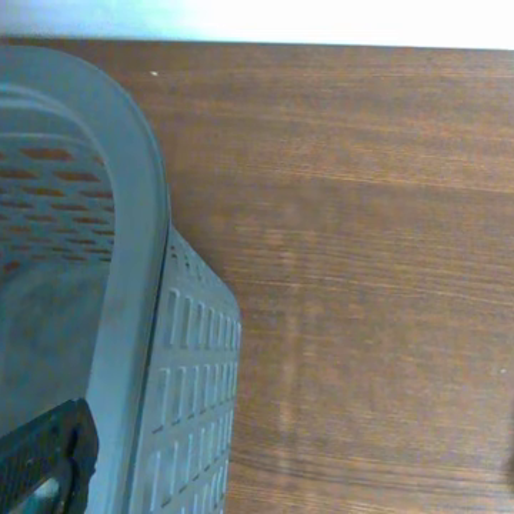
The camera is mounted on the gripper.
What's the distance from the claw tips to the grey perforated basket at pixel (47, 300)? Tell me briefly.
Answer: Roughly 16.9 inches.
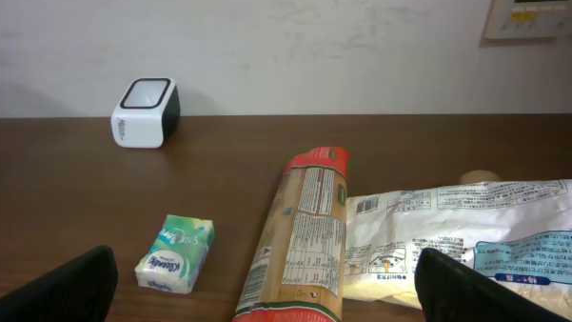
What's the distance from the claw tips to the small green tissue pack at pixel (167, 270)? Tell me briefly.
Answer: Roughly 8.3 inches.
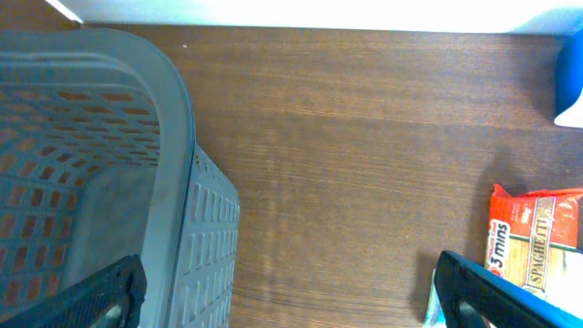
What's the distance from the claw tips to the grey perforated basket at pixel (116, 190)? Tell me briefly.
Answer: Roughly 16.9 inches.
